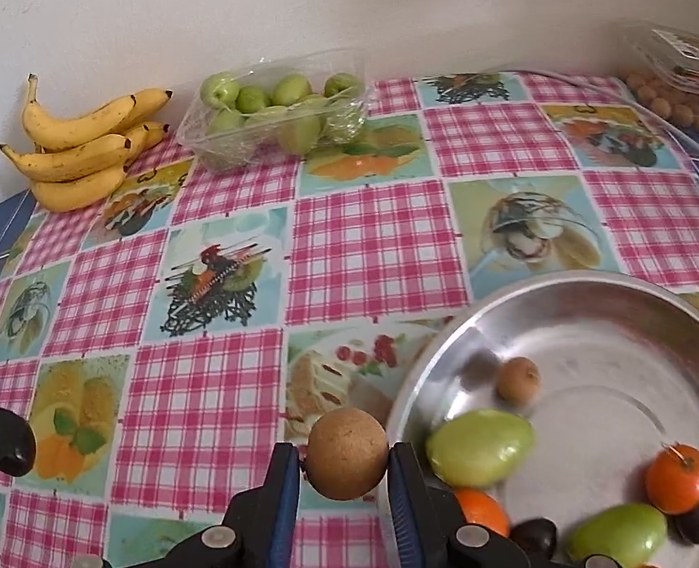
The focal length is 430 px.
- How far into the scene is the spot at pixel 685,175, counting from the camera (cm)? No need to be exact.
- It's roughly 31 cm from the lens.
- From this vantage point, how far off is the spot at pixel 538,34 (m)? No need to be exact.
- Depth: 0.41 m.
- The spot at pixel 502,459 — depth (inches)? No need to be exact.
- 7 in, roughly.
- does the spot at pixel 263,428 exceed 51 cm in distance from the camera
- no
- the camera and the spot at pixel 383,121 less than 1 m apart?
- yes
